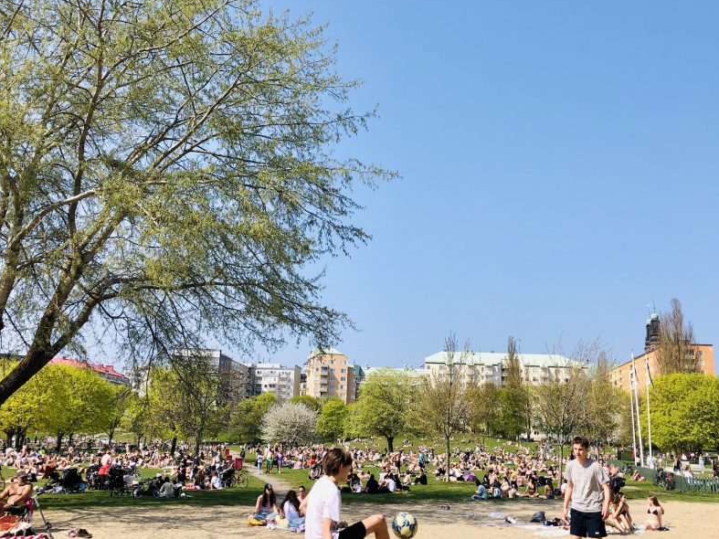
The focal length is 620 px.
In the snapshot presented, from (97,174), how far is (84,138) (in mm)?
1695

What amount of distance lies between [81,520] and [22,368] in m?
4.02

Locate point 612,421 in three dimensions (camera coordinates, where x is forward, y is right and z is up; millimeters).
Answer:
(68511, 27802, -16678)

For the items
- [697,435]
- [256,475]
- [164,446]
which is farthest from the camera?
[164,446]

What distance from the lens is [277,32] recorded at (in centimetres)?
1515

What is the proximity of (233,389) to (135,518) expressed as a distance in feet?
90.6

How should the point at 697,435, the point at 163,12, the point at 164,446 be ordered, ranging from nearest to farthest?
the point at 163,12
the point at 697,435
the point at 164,446

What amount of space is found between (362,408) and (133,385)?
2027 inches

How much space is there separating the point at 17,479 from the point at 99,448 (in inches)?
1662

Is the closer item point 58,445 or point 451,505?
point 451,505

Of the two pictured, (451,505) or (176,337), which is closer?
(176,337)

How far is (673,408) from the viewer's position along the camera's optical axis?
55.2 meters

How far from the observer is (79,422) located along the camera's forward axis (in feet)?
177

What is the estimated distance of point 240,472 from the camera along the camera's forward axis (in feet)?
98.9

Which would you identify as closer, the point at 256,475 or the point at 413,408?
the point at 256,475

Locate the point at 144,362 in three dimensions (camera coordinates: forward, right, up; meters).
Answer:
(16.65, -5.77, -2.48)

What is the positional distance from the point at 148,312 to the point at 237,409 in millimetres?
53266

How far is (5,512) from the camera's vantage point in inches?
474

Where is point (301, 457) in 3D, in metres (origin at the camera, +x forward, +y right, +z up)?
(43.94, -4.13, -13.21)

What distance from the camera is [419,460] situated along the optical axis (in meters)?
38.3

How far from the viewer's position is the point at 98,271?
14579 millimetres

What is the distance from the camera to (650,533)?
14104mm

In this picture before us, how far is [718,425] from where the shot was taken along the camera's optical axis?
52202 mm
